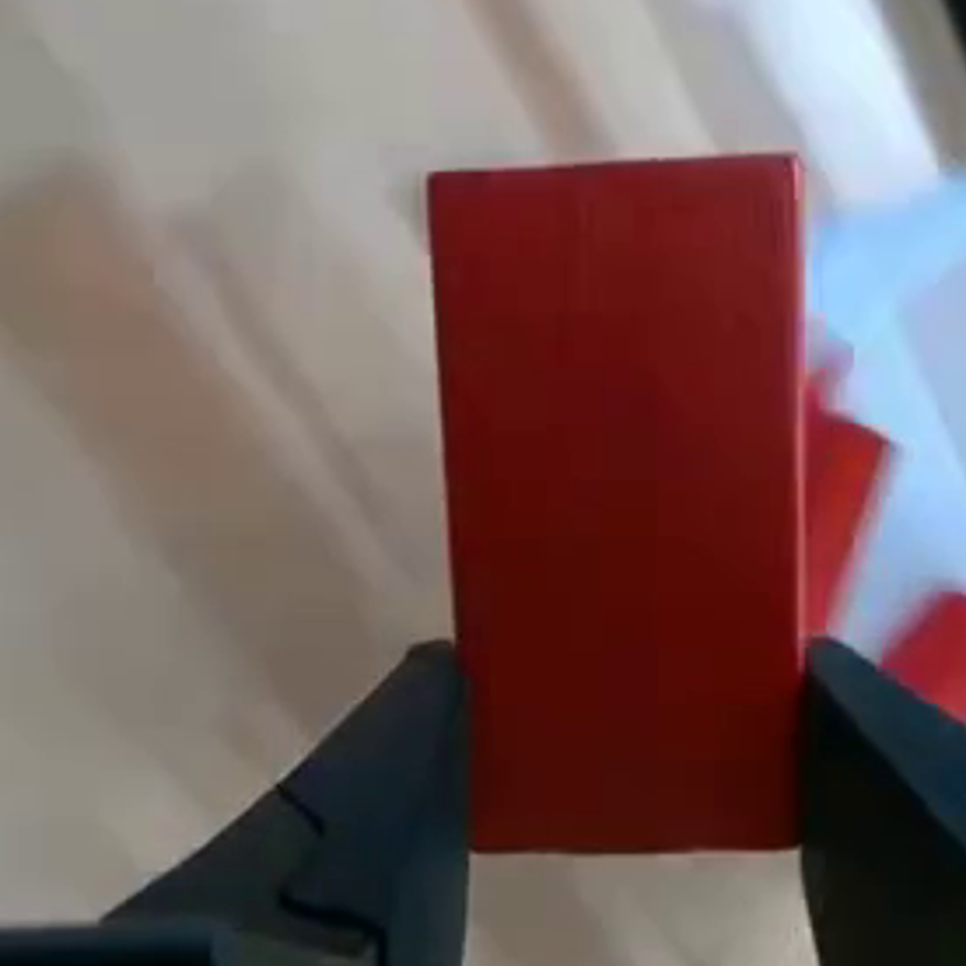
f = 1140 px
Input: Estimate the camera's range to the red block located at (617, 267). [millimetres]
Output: 91
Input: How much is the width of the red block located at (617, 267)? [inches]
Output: 1.1
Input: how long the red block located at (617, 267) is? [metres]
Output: 0.057
